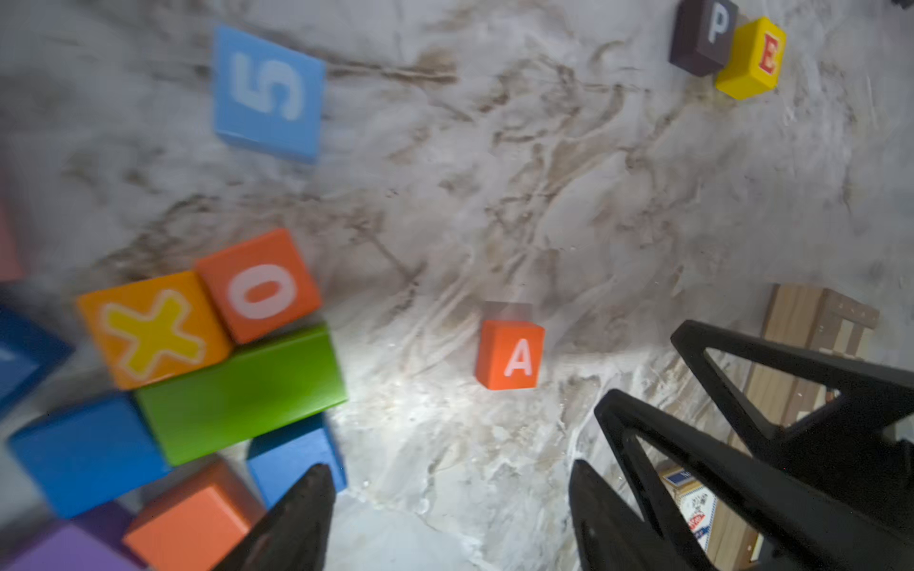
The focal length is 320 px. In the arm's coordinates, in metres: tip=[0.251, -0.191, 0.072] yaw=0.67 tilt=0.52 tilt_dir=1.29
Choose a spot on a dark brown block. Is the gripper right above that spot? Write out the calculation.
Dark brown block: at (706, 18)
Spot straight below the gripper: (396, 390)
Offset right in the image ~ 0.167 m
Offset up in the image ~ 0.170 m
Image right, in the arm's axes = (cos(yaw), sin(yaw)) = (cos(0.67), sin(0.67)) = (0.784, 0.621)
Image up, in the arm's axes = (-sin(yaw), cos(yaw)) = (-0.621, 0.784)
Move = offset right * image right + offset up * image up = 0.167 * (0.784, 0.621) + 0.170 * (-0.621, 0.784) = (0.025, 0.237) m
Goal = tip + move = (0.251, -0.191) + (0.025, 0.237) = (0.276, 0.046) m
Distance to move = sqrt(0.025**2 + 0.237**2) = 0.238 m
Lined up (within 0.02 m)? 0.238 >= 0.02, so no
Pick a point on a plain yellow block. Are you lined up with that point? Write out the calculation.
Plain yellow block: at (750, 74)
Spot straight below the gripper: (396, 390)
Offset right in the image ~ 0.207 m
Offset up in the image ~ 0.150 m
Image right, in the arm's axes = (cos(yaw), sin(yaw)) = (cos(0.67), sin(0.67)) = (0.784, 0.621)
Image up, in the arm's axes = (-sin(yaw), cos(yaw)) = (-0.621, 0.784)
Move = offset right * image right + offset up * image up = 0.207 * (0.784, 0.621) + 0.150 * (-0.621, 0.784) = (0.069, 0.246) m
Goal = tip + move = (0.251, -0.191) + (0.069, 0.246) = (0.320, 0.055) m
Distance to move = sqrt(0.069**2 + 0.246**2) = 0.255 m
Lined up (within 0.02 m)? 0.255 >= 0.02, so no
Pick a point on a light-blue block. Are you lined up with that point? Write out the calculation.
Light-blue block: at (268, 86)
Spot straight below the gripper: (396, 390)
Offset right in the image ~ -0.041 m
Offset up in the image ~ 0.109 m
Image right, in the arm's axes = (cos(yaw), sin(yaw)) = (cos(0.67), sin(0.67)) = (0.784, 0.621)
Image up, in the arm's axes = (-sin(yaw), cos(yaw)) = (-0.621, 0.784)
Move = offset right * image right + offset up * image up = -0.041 * (0.784, 0.621) + 0.109 * (-0.621, 0.784) = (-0.100, 0.060) m
Goal = tip + move = (0.251, -0.191) + (-0.100, 0.060) = (0.151, -0.131) m
Distance to move = sqrt((-0.100)**2 + 0.060**2) = 0.117 m
Lined up (within 0.02 m)? 0.117 >= 0.02, so no
